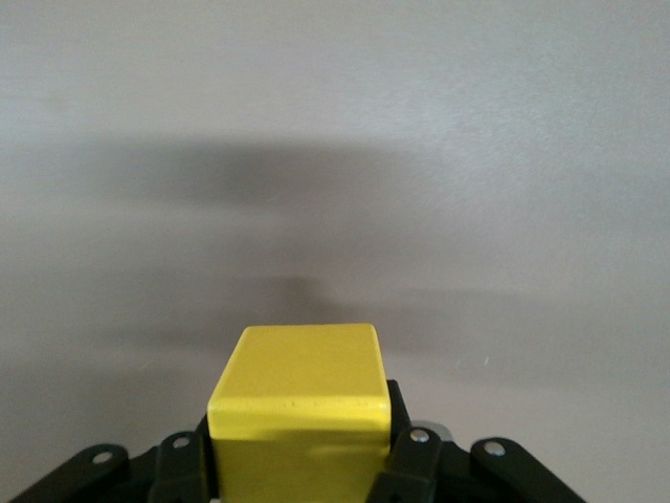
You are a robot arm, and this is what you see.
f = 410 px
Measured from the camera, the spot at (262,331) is 15 centimetres away.
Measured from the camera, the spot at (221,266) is 24 centimetres away.
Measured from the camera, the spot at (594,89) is 20 centimetres away.
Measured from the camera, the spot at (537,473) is 10 centimetres away.
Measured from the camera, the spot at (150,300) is 25 centimetres away.
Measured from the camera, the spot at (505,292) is 23 centimetres away.
